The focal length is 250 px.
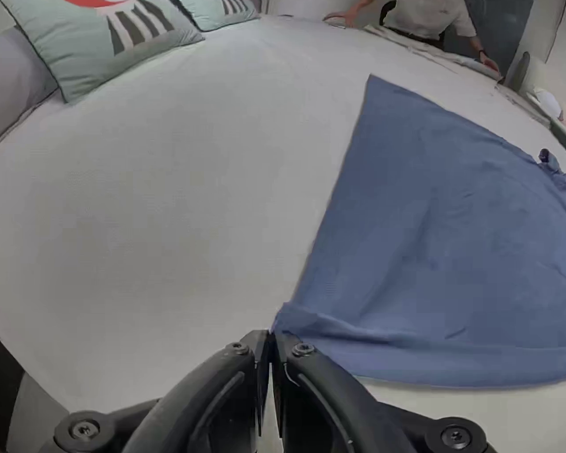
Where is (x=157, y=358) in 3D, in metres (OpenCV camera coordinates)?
(-0.078, 0.082, 0.131)

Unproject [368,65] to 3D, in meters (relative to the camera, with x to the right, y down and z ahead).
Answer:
(0.203, -0.379, 0.494)

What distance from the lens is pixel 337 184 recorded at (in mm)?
229

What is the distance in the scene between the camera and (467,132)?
339 mm

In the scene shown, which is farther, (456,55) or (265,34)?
(456,55)

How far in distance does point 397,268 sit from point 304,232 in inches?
3.06

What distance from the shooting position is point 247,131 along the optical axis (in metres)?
0.269

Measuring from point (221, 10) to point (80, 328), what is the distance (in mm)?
979

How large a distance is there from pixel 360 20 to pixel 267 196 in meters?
2.710

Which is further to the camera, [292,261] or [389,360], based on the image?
[292,261]

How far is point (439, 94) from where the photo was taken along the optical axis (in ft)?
1.477

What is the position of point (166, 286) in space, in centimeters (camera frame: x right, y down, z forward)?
(-8.1, 4.2, 15.9)

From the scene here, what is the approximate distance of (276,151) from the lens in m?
0.251

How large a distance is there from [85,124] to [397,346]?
44.9cm

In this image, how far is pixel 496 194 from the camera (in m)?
0.252

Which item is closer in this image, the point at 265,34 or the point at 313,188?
the point at 313,188

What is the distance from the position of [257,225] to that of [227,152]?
3.85 inches

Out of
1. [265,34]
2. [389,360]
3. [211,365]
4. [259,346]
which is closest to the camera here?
[211,365]

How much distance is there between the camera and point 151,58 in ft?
1.407

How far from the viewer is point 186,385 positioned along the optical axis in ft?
0.204

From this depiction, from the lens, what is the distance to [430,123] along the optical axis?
333 millimetres

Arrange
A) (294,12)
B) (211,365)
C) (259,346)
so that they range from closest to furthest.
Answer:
(211,365) < (259,346) < (294,12)

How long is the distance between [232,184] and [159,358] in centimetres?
15.1
